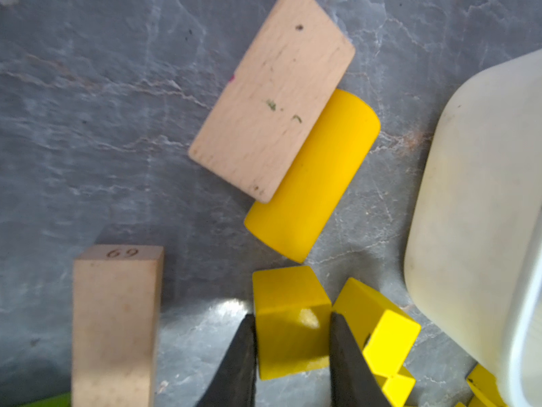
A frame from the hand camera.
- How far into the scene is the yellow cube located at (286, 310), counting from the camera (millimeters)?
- around 84 mm
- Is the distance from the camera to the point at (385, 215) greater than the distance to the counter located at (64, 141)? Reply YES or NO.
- YES
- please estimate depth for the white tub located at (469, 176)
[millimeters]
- around 99 mm
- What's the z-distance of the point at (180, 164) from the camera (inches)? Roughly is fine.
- around 4 in
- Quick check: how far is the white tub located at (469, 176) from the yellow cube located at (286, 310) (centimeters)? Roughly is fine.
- around 10 cm
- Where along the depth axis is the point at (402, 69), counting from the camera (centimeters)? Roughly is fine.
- around 11 cm
